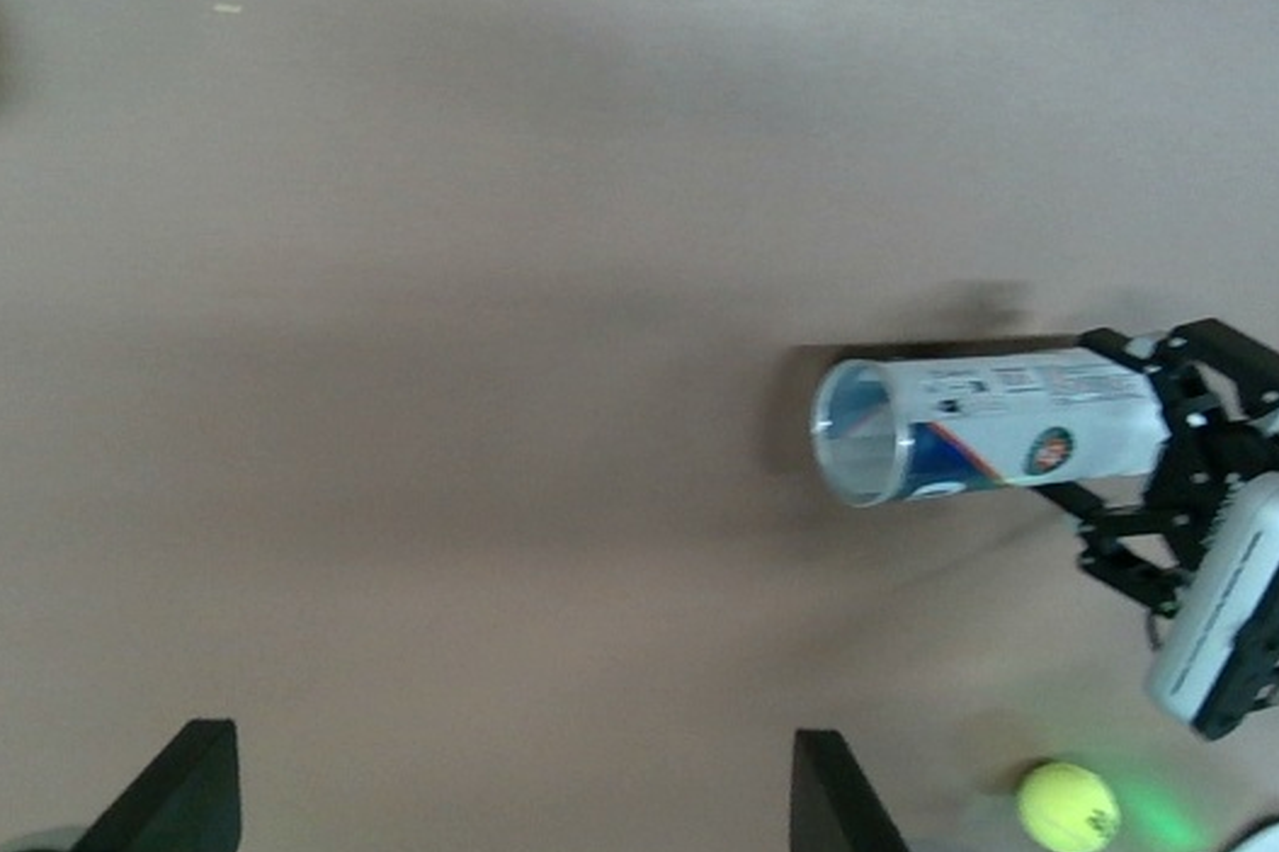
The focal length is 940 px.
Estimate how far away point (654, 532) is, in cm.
52.3
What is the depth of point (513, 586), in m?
0.51
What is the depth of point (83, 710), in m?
0.46
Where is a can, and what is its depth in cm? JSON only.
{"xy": [916, 428], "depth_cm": 42.6}
